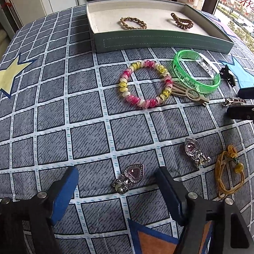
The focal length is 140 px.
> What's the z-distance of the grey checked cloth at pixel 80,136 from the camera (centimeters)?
13.6 centimeters.
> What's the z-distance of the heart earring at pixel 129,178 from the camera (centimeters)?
11.8 centimeters.
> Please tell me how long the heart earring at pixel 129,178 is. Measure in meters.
0.034 meters.
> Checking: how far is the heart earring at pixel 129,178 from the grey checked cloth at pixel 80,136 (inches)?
2.5 inches.
